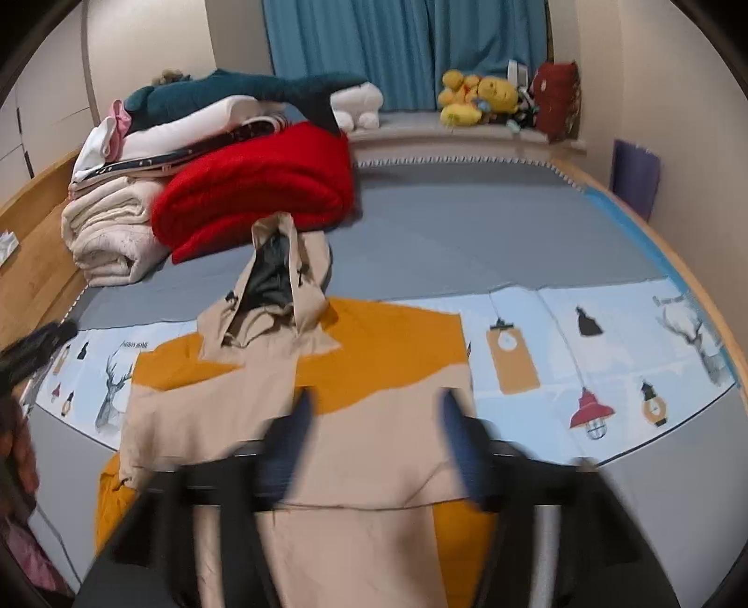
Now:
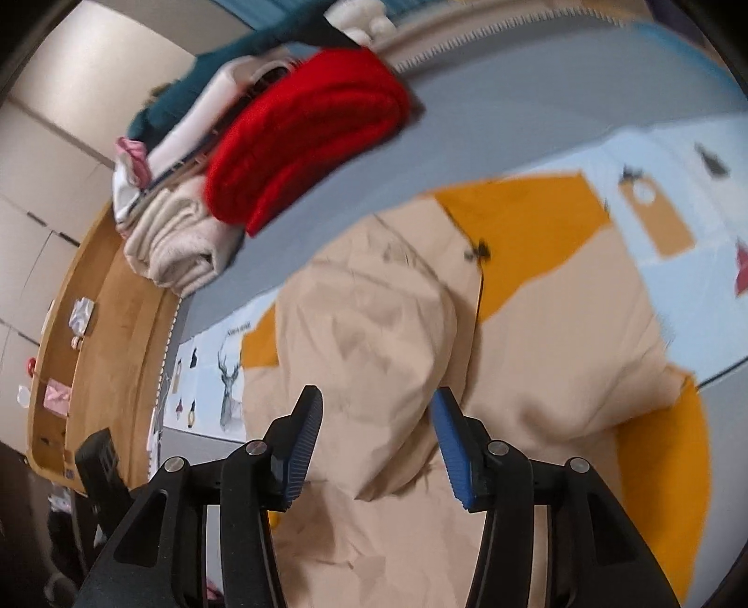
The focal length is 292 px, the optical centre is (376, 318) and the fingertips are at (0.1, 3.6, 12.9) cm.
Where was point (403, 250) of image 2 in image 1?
[289, 338]
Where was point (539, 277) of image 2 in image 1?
[392, 388]
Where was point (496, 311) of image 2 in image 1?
[349, 404]
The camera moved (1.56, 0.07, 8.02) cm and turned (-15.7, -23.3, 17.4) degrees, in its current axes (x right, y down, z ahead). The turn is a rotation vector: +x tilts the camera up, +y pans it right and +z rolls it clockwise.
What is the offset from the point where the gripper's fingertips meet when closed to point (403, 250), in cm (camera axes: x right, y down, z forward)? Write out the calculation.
Match in image 1: (289, 338)
Lens distortion: too large to triangulate
Depth by eye ≈ 32.0 cm
Right of the camera ≈ 3.0 cm
Down from the camera ≈ -7.6 cm
From the fingertips = (right, down, depth) - fingertips = (3.0, -7.6, 32.0) - (0.1, 3.6, 12.9) = (2.9, -11.2, 19.1) cm
Between the fingers? no
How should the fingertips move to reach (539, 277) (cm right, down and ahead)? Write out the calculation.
Match in image 1: (392, 388)
Lens distortion: too large to triangulate
Depth by eye ≈ 23.4 cm
Right of the camera ≈ 14.8 cm
Down from the camera ≈ -3.8 cm
From the fingertips = (right, down, depth) - fingertips = (14.8, -3.8, 23.4) - (0.1, 3.6, 12.9) = (14.7, -7.4, 10.5) cm
Between the fingers? no
